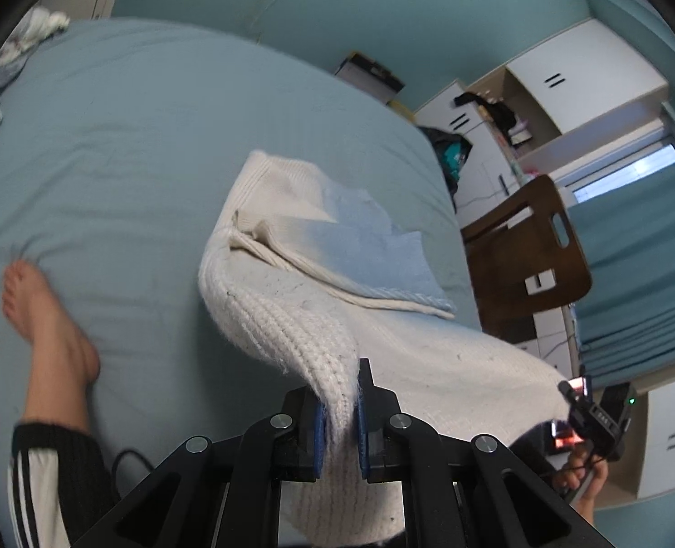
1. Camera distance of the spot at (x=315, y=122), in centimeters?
From where the picture was taken, the spot at (x=315, y=122) is about 68.4 cm away.
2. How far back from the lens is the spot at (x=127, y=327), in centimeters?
The z-distance from the camera to the spot at (x=127, y=327) is 28.7 cm.
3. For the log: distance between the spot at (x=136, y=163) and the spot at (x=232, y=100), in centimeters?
The segment joining the spot at (x=136, y=163) and the spot at (x=232, y=100) has a length of 29.6 cm.
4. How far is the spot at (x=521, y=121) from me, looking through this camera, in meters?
From the lens, the spot at (x=521, y=121) is about 1.467 m away.
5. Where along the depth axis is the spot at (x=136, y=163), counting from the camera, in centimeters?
Looking through the camera, the spot at (x=136, y=163) is about 35.8 cm away.
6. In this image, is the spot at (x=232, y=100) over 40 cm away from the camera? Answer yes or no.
Yes.
